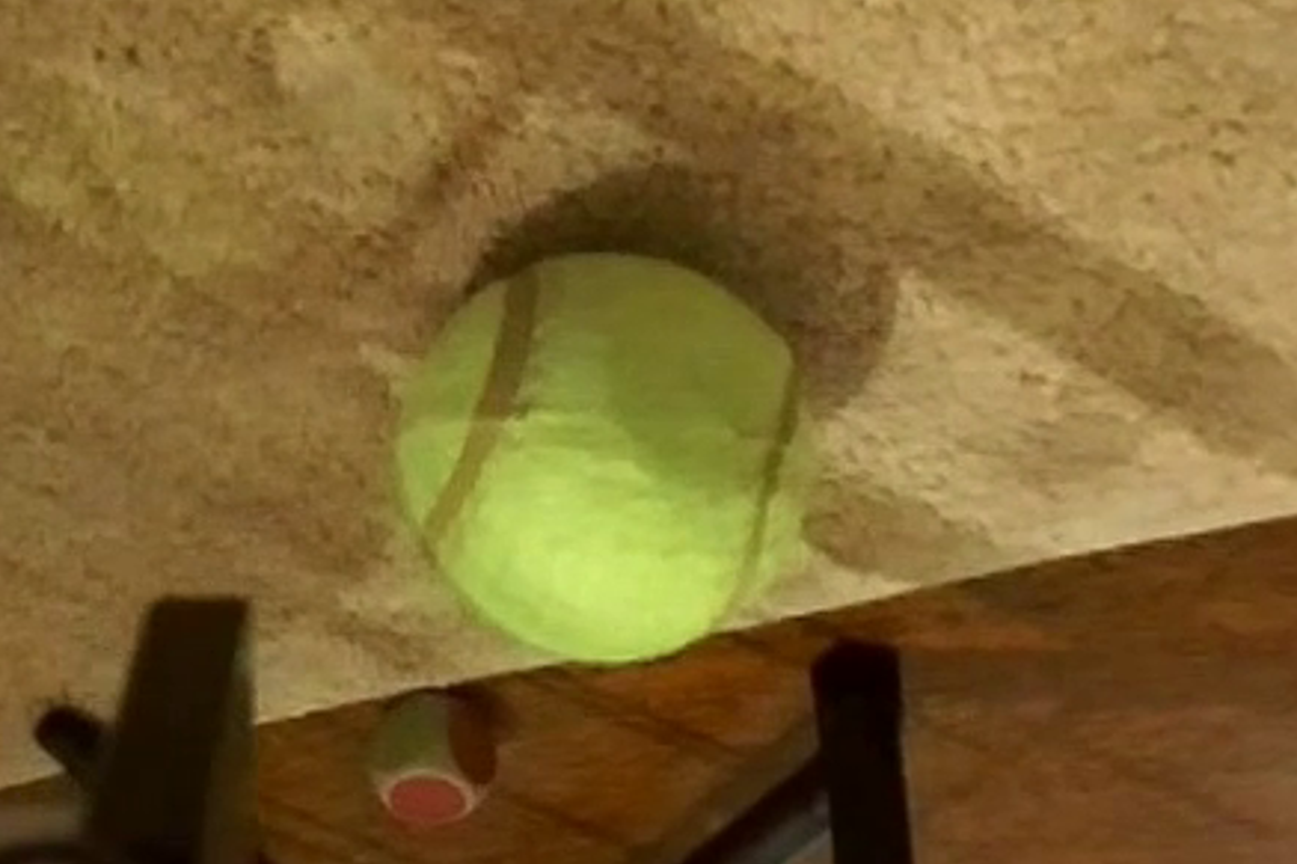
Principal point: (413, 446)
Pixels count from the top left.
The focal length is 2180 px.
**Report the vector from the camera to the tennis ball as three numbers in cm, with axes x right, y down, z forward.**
[2.6, 0.4, 30.6]

